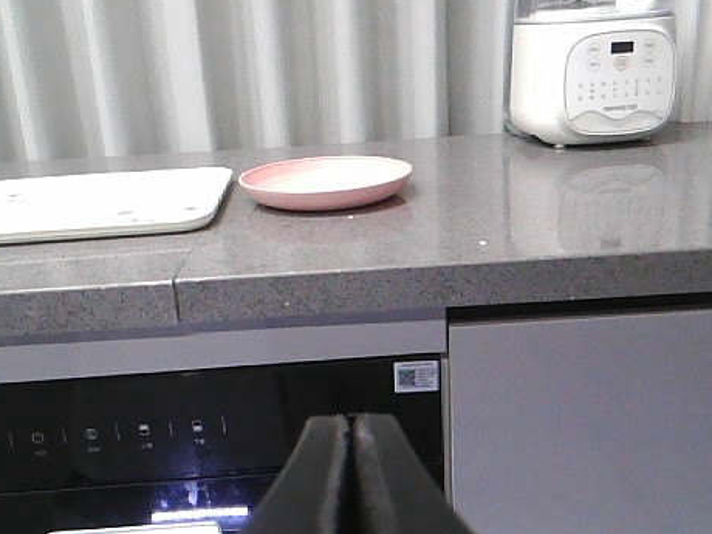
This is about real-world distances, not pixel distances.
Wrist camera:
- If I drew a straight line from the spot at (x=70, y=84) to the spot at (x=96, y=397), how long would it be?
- Roughly 72.4 centimetres.
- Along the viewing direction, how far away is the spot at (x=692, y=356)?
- 66.8 centimetres or so.
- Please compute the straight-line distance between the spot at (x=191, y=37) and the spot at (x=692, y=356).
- The distance is about 85.4 centimetres.
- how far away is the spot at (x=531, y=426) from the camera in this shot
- That's 68.9 centimetres.
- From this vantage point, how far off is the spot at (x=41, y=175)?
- About 108.9 centimetres from the camera.
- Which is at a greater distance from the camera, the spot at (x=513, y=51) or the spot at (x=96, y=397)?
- The spot at (x=513, y=51) sits farther back.
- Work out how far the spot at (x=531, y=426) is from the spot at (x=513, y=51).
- Around 64.2 centimetres, point to point.
